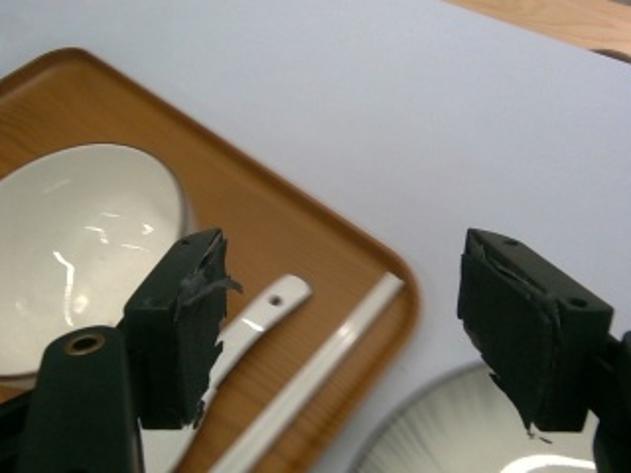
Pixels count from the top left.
<question>Say how far pixel 54,123 is from pixel 194,67. Answer in centimetres. Roughly is fine. Just the number.</question>
<answer>12</answer>
<question>How far is pixel 533,44 from pixel 166,223? Answer in centimetres. Roughly is fine. Just the number.</question>
<answer>29</answer>
<question>What's the depth of pixel 54,123 in this frame? Answer in centimetres. Roughly is fine. Just the number.</question>
<answer>32</answer>
<question>What's the camera's distance to pixel 533,44? Answer in centimetres. Roughly is fine. Just the number.</question>
<answer>32</answer>
<question>What is the direct line distance between pixel 428,46 and pixel 267,245? Answer in centimetres. Roughly is fine. Just the number.</question>
<answer>21</answer>
<question>What's the distance from my viewpoint to pixel 194,67? Answer in centimetres. Roughly is fine. Just the number.</question>
<answer>34</answer>
